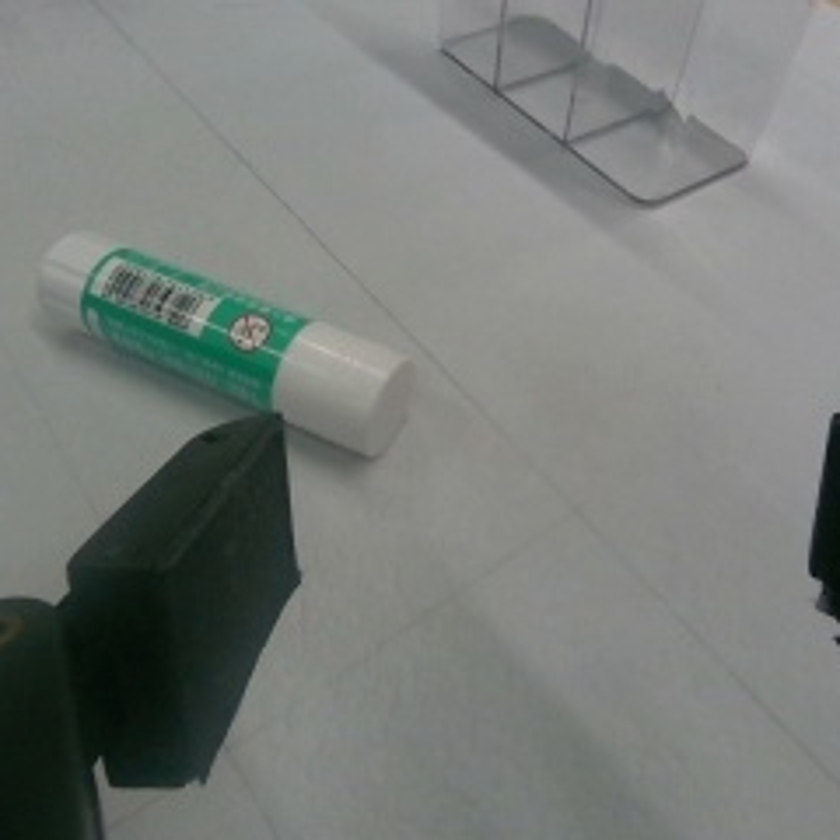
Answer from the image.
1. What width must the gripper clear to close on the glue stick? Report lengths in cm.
about 2.4 centimeters
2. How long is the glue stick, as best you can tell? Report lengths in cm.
about 9.8 centimeters
